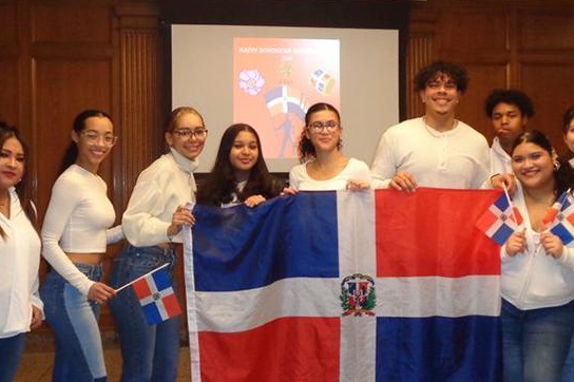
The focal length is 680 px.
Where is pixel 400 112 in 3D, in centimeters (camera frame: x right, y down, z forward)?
(99, -68, 591)

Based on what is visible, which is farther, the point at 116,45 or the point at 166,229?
the point at 116,45

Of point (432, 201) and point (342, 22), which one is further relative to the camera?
point (342, 22)

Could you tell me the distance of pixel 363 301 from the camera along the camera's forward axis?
2.74m

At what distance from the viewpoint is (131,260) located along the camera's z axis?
2.61 metres

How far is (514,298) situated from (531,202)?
385mm

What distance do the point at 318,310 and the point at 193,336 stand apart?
51 cm

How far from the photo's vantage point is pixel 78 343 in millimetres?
2405

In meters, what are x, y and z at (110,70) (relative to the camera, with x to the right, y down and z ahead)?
(-1.48, -1.01, 5.73)

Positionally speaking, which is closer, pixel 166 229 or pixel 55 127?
pixel 166 229

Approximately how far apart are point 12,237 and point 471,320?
1768mm

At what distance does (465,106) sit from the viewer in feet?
19.7

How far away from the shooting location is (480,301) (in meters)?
2.73

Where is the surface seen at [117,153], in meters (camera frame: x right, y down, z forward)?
(-1.42, -0.31, 5.70)

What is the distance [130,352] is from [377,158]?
52.7 inches

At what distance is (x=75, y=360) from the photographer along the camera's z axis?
241cm

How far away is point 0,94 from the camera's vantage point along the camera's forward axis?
5.63m

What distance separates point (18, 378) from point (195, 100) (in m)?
2.56

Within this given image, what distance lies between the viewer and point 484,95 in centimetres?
604

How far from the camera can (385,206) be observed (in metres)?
2.77

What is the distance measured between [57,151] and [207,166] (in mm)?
1254
